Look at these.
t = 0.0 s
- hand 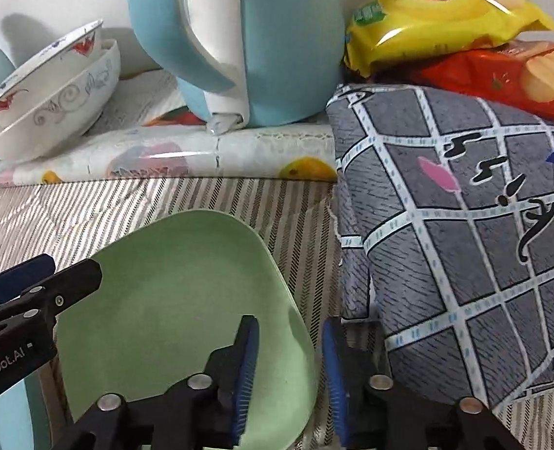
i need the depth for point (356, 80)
About 22.5 cm.
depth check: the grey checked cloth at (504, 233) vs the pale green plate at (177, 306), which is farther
The pale green plate sits farther back.
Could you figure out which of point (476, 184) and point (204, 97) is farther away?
Point (204, 97) is further away.
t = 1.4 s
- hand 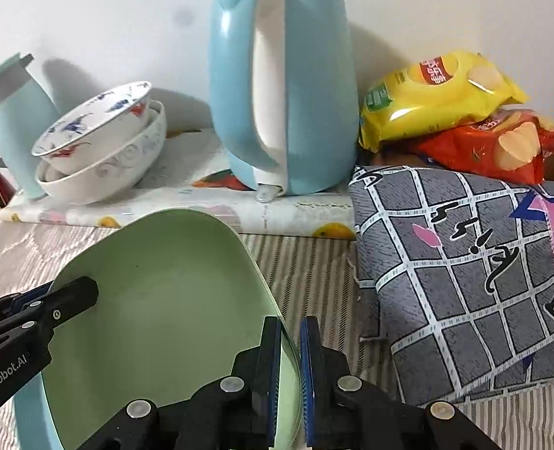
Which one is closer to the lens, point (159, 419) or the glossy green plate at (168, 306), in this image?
Pretty sure it's point (159, 419).
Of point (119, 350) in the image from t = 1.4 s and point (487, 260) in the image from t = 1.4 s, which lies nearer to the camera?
I'd say point (119, 350) in the image from t = 1.4 s.
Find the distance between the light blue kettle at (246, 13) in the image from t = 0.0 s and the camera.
That's 14.8 cm.
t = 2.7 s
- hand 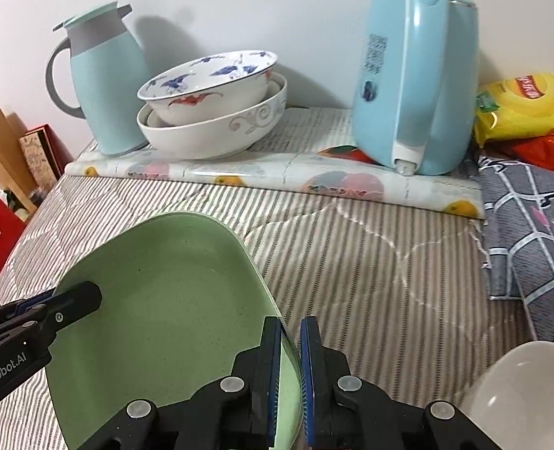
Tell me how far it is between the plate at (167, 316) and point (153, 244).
Best guess: 4.2 cm.
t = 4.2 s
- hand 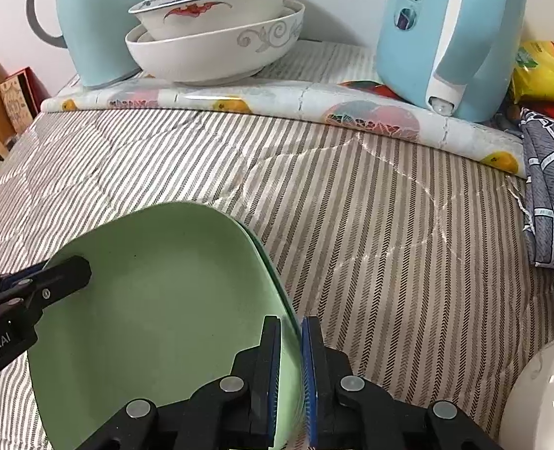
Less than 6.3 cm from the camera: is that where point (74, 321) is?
No.
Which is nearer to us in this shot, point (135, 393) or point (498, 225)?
Pretty sure it's point (135, 393).
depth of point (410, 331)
I'd say 16.0 cm.
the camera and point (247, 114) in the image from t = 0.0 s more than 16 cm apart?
Yes.
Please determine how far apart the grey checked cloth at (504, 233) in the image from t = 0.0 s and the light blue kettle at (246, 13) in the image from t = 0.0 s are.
~19.1 cm
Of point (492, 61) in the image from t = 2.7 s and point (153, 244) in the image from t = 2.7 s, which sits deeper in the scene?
Point (492, 61) in the image from t = 2.7 s is the farther one.
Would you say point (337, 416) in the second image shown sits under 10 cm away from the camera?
Yes.
